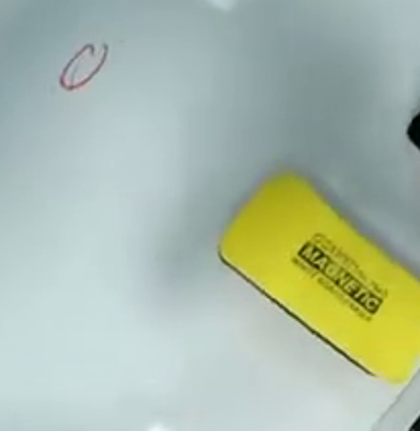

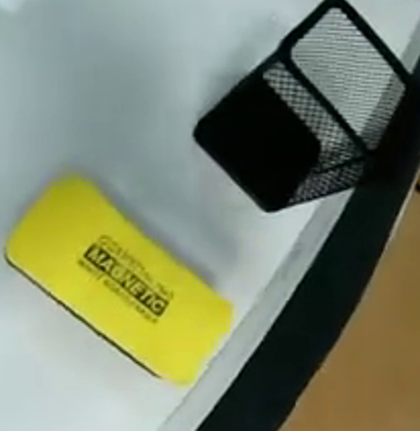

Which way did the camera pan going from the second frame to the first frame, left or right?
left
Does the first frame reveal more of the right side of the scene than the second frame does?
no
